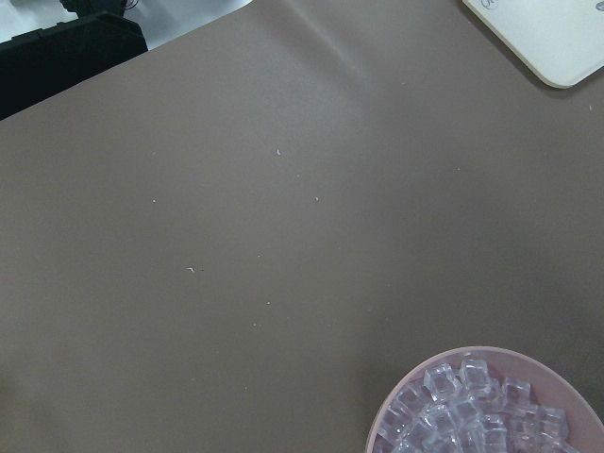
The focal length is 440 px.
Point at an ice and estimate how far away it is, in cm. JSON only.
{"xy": [441, 382], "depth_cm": 36.6}
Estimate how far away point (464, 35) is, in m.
0.601
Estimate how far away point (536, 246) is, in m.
0.493
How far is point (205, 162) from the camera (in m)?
0.487
